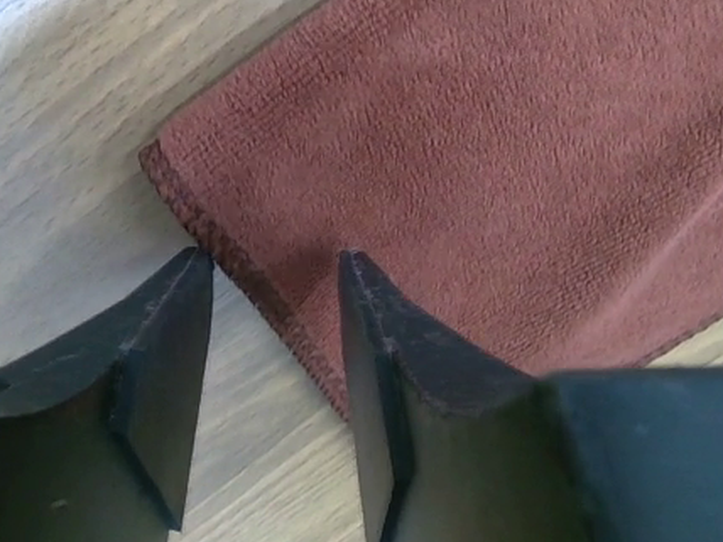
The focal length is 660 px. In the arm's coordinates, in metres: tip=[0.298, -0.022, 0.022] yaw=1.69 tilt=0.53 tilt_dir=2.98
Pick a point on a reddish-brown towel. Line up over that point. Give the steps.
Reddish-brown towel: at (563, 112)
Going straight down, the gripper lands at: (269, 242)
Error right in the picture ≈ 0.071 m
Error up in the picture ≈ 0.028 m
Picture right, in the arm's axes = (cos(yaw), sin(yaw)) = (cos(1.69), sin(1.69)) = (-0.119, 0.993)
Picture up, in the arm's axes = (-sin(yaw), cos(yaw)) = (-0.993, -0.119)
Move = error right × picture right + error up × picture up = 0.071 × (-0.119, 0.993) + 0.028 × (-0.993, -0.119) = (-0.036, 0.067) m
New position = tip + move = (0.298, -0.022) + (-0.036, 0.067) = (0.262, 0.045) m
Length of the move = √((-0.036)² + 0.067²) = 0.076 m
Lined up before moving (within 0.02 m)? 0.076 ≥ 0.02, so no
